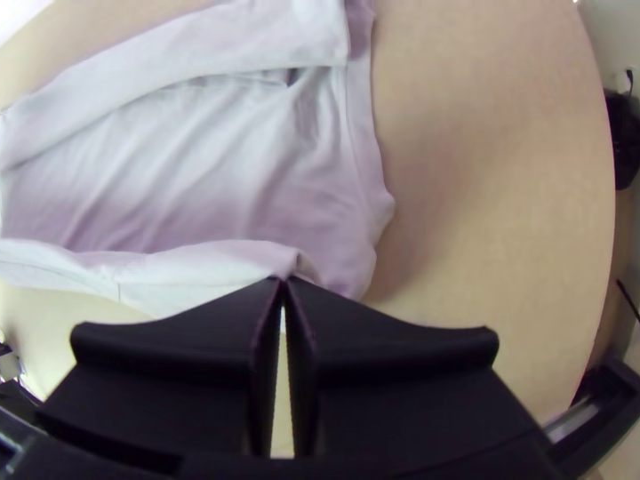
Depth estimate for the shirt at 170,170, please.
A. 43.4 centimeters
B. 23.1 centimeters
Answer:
B
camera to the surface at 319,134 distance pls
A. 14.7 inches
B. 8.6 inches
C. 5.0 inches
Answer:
B
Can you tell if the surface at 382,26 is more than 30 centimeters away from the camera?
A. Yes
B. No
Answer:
B
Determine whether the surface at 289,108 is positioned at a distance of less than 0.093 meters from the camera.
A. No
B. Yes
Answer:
A
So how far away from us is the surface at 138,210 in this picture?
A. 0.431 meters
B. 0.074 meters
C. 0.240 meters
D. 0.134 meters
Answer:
C
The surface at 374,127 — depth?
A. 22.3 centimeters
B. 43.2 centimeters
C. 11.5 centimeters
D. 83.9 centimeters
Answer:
A
